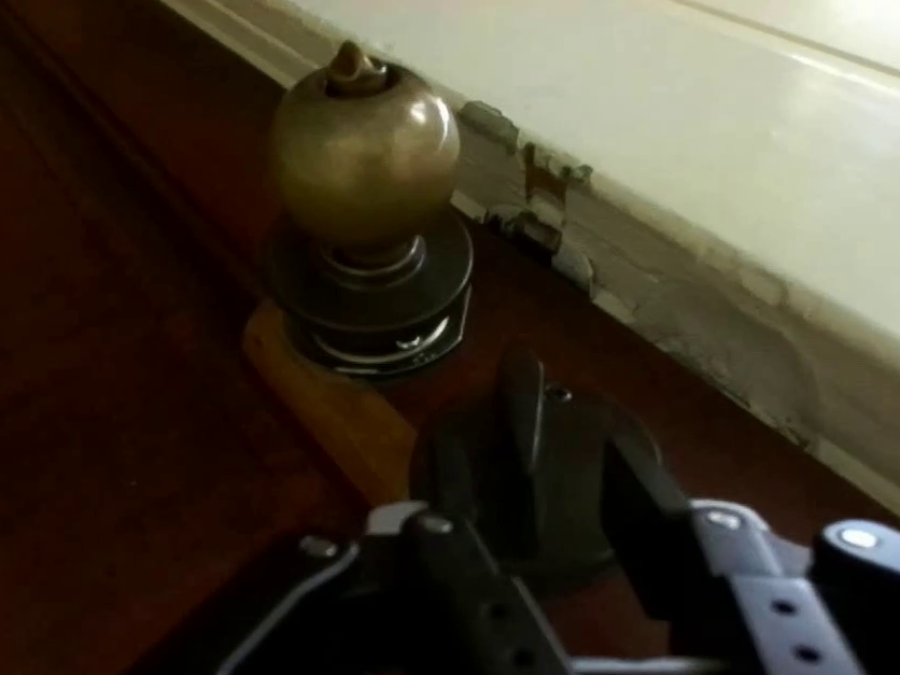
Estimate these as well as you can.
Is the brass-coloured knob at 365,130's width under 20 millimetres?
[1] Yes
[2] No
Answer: 2
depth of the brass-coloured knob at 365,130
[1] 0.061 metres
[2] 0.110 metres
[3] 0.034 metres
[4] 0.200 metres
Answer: 4
